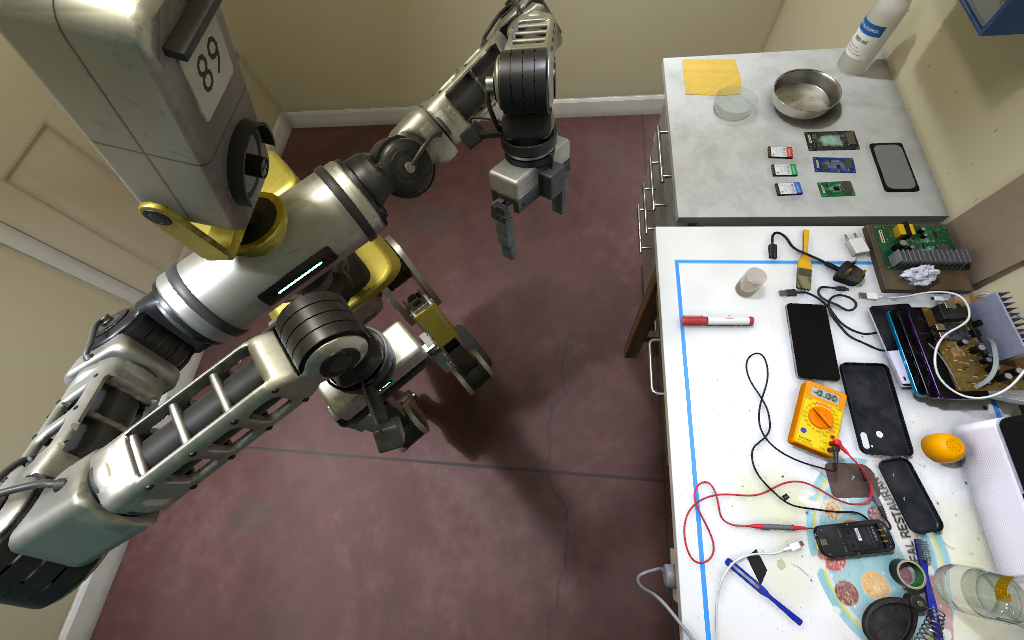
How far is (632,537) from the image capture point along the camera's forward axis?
135.4 cm

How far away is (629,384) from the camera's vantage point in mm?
1555

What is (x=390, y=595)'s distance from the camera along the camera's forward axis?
1368 mm

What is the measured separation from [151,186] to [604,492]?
4.631ft

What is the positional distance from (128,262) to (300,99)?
120.6 cm

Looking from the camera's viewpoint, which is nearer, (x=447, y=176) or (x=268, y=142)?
(x=268, y=142)

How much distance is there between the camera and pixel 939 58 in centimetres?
91.0

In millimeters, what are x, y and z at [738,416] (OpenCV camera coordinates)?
(418, 178, 762)

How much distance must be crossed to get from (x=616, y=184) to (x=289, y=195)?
1643 mm

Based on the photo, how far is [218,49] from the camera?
1.192 ft

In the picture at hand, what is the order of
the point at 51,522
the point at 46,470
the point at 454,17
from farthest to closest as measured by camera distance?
the point at 454,17 > the point at 46,470 > the point at 51,522

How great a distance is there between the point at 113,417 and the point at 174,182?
0.263 metres

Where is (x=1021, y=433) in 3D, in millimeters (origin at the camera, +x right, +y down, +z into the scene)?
(742, 165, 601)

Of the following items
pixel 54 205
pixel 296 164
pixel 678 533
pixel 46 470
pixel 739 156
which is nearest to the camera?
pixel 46 470

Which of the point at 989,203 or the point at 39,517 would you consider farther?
the point at 989,203

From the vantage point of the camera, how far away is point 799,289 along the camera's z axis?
846 mm

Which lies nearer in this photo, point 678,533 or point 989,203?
point 678,533

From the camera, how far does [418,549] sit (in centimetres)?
141.3

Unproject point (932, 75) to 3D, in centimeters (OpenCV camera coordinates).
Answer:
(94.3, -54.9, 92.7)

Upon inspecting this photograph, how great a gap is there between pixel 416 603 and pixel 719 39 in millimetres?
2457

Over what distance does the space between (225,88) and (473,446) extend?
4.394ft

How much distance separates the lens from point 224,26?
1.216 ft

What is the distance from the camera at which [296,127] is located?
2.354 metres
